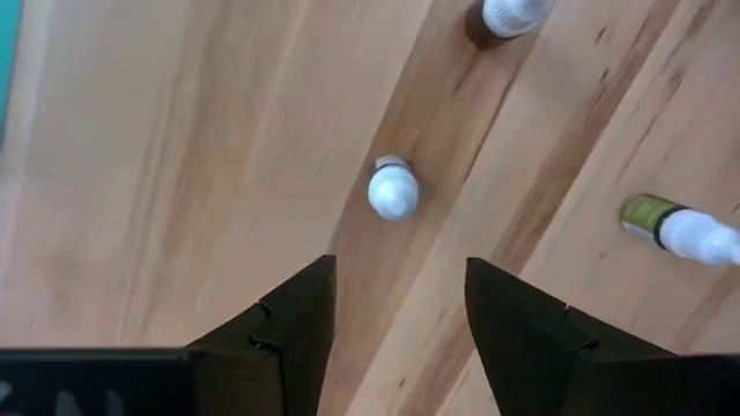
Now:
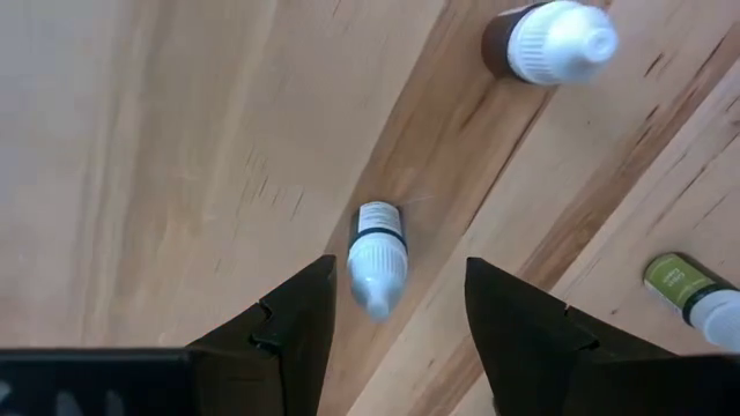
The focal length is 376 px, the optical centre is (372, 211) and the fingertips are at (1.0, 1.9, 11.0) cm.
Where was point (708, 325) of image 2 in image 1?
[674, 239]
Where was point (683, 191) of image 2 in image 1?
[641, 140]
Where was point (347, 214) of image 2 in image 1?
[364, 169]
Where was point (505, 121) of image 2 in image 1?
[489, 84]
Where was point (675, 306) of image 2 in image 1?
[647, 233]
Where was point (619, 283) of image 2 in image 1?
[601, 227]
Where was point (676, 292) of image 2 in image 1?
[646, 220]
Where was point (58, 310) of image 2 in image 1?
[110, 270]
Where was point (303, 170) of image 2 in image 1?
[328, 133]
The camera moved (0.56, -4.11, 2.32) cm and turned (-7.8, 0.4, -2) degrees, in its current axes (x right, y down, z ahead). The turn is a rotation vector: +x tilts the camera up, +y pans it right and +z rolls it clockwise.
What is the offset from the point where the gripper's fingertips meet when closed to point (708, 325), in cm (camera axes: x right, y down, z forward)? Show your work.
In image 1: (674, 239)
Lens distortion: small
Corrected for the turn = (674, 239) rotated by (7.8, -0.4, 2) degrees = (669, 198)
Shift in y = 198 - 325 = -127 px
Pixels from centre = 198 - 211 = -13 px
Depth = (focal length × move down - pixels from centre × move ahead) / shift = (376 × (-4.11) - (-13) × 2.32) / (-127) = (-1545.36 - (-30.16)) / (-127) = -1515.2 / (-127) = 11.9 cm
Right of the camera ≈ 10.8 cm
Down from the camera ≈ 3.7 cm
From the fingertips = (right, down, depth) - fingertips = (10.8, 3.7, 11.9) - (1.0, 1.9, 11.0) = (9.8, 1.8, 0.9) cm
Between the fingers? no
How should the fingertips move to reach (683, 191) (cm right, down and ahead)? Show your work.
In image 1: (641, 140)
Lens distortion: small
Corrected for the turn = (641, 140) rotated by (7.8, -0.4, 2) degrees = (649, 96)
Shift in y = 96 - 191 = -95 px
Pixels from centre = 96 - 211 = -115 px
Depth = (focal length × move down - pixels from centre × move ahead) / shift = (376 × (-4.11) - (-115) × 2.32) / (-95) = (-1545.36 - (-266.8)) / (-95) = -1278.56 / (-95) = 13.5 cm
Right of the camera ≈ 11.4 cm
Down from the camera ≈ -0.7 cm
From the fingertips = (right, down, depth) - fingertips = (11.4, -0.7, 13.5) - (1.0, 1.9, 11.0) = (10.4, -2.6, 2.5) cm
Between the fingers? no
